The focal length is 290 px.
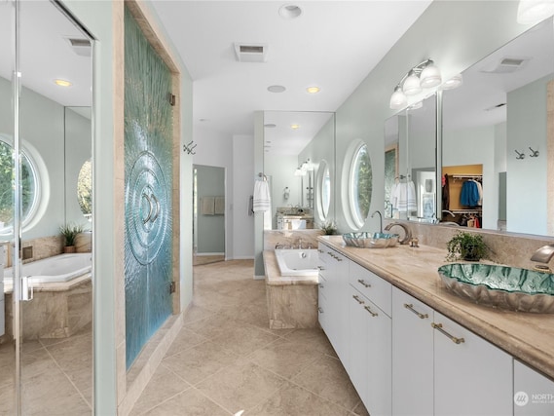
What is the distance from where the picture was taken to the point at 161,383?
6.36 feet

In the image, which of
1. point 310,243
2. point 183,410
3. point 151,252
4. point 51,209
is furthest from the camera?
point 310,243

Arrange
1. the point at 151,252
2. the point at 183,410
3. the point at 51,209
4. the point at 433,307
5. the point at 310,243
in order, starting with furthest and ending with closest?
1. the point at 310,243
2. the point at 151,252
3. the point at 183,410
4. the point at 51,209
5. the point at 433,307

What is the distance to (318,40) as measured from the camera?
2533mm

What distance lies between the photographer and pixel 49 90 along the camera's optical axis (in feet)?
3.63

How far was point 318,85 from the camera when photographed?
3.52 m

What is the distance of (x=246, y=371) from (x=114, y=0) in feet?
7.87

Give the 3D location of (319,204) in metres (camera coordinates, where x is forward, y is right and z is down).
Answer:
(5.21, 0.77, -0.07)

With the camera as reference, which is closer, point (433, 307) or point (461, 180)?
point (433, 307)

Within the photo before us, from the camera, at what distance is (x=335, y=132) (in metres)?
4.52

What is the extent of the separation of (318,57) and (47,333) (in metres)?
2.92

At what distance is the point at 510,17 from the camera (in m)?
1.42

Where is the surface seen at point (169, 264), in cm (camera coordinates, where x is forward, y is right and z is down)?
(270, -100, 53)

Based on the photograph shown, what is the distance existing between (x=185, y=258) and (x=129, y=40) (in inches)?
79.1

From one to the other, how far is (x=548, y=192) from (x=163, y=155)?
8.26 feet

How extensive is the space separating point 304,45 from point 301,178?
9.34ft

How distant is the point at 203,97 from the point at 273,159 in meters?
1.99

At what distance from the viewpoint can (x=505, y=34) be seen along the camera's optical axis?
1454 millimetres

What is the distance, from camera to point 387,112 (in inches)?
108

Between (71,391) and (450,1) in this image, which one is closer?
(71,391)

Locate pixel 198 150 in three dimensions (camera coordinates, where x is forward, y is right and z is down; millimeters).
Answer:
(5522, -1510, -1099)

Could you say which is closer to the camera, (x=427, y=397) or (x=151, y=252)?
(x=427, y=397)

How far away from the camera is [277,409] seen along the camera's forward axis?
1.69 meters
